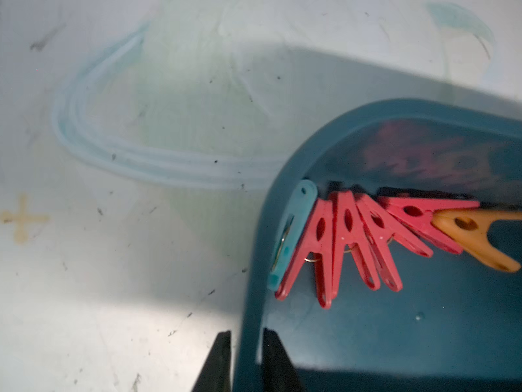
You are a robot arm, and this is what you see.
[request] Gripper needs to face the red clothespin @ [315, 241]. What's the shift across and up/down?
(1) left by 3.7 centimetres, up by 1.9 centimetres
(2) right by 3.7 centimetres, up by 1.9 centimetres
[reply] 2
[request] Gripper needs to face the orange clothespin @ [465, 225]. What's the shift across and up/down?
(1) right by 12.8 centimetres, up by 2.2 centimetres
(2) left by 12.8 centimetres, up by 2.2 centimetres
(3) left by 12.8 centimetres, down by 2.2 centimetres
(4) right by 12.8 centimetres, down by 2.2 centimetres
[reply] 1
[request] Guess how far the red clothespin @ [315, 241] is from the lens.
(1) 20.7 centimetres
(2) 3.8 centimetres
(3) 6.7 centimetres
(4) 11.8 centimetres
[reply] 4
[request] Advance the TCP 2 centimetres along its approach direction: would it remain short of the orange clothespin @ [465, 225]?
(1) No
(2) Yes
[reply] 2
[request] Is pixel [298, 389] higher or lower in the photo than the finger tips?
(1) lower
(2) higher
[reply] 1
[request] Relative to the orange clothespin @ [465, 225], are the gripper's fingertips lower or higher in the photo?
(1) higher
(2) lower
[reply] 2
